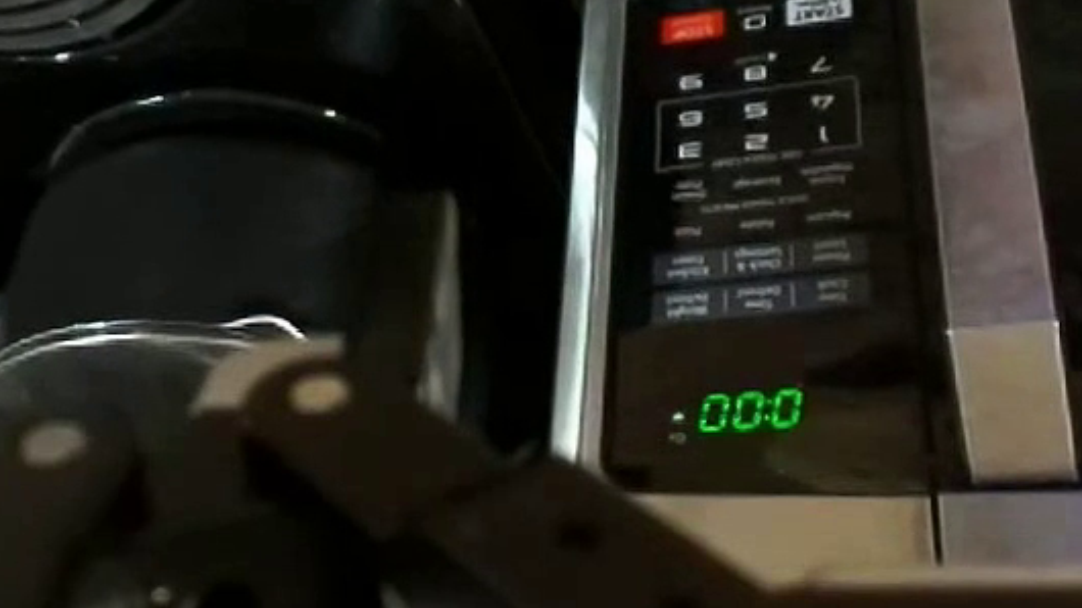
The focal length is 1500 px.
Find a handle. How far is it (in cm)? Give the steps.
Position in the image: (993, 156)
Endpoints: (931, 196), (1038, 182)
Size in the image = sqrt((1038 - 931)**2 + (196 - 182)**2) = 108 px
Actual size ~ 2.8 cm
Depth = focal length * actual size / size in the image = 1500 * 2.8 / 108 = 38.9 cm
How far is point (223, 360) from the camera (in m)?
0.520
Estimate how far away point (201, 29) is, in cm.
55.7
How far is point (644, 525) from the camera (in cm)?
9.3
